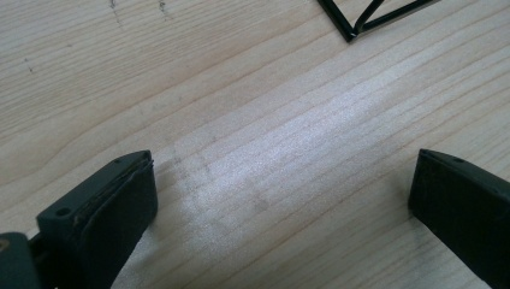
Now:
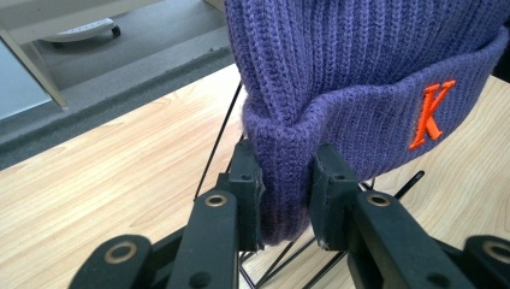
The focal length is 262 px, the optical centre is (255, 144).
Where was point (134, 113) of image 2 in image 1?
out of view
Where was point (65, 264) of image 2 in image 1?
out of view
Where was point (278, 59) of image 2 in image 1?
moved
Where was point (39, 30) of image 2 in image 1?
out of view
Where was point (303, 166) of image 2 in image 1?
moved
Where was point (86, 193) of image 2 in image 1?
out of view
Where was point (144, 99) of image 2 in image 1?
out of view
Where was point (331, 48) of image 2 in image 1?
moved
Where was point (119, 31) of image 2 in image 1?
out of view
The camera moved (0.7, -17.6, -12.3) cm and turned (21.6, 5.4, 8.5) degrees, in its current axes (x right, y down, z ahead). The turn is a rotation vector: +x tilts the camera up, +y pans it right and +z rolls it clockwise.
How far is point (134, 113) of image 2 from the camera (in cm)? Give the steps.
Match in image 1: out of view, so can't triangulate
Estimated depth: about 41.8 cm
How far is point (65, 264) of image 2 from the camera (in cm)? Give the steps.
Match in image 1: out of view, so can't triangulate
Estimated depth: about 28.1 cm
